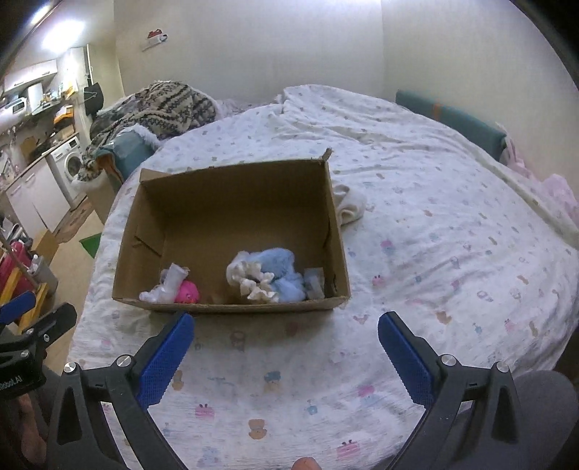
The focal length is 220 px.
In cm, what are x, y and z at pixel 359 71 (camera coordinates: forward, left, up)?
(129.7, -57.9, 145.2)

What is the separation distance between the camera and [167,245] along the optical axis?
34.9 centimetres

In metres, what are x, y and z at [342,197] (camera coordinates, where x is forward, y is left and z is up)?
(0.374, -0.095, 0.092)

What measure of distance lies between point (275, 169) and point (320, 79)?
1.653m

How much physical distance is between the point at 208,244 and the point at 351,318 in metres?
0.244

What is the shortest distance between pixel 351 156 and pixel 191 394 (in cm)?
72.1

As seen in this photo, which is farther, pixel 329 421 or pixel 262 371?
pixel 262 371

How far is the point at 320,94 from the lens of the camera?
1.130 m

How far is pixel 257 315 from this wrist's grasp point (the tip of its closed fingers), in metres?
0.169

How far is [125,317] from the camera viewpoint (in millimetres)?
265

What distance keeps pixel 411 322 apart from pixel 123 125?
93.6 cm

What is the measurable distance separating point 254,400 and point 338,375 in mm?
98

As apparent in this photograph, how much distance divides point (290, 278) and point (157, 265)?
22.7 centimetres

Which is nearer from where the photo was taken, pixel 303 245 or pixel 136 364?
pixel 136 364

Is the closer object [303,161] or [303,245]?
[303,161]

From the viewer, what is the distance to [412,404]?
173mm

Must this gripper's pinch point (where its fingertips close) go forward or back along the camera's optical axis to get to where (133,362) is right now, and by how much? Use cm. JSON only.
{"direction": "back", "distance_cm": 6.9}

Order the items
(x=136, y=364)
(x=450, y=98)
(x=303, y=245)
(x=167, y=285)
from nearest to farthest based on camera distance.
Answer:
1. (x=136, y=364)
2. (x=167, y=285)
3. (x=303, y=245)
4. (x=450, y=98)

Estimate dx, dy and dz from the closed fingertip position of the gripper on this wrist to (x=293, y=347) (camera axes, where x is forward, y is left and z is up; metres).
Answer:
(0.121, -0.006, -0.079)

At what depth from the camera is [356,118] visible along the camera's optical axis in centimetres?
99.0

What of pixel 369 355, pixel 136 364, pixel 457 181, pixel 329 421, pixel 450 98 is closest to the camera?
pixel 136 364

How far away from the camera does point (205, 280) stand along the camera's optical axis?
320mm

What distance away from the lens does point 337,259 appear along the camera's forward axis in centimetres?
25.2

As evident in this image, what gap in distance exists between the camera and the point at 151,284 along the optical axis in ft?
0.992

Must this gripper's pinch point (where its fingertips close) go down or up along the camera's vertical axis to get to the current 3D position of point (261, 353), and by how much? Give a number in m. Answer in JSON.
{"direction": "down", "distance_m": 0.088}

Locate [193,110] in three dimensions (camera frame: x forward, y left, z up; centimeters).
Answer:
(83.7, 44.8, 67.0)

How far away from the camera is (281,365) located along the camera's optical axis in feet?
0.768
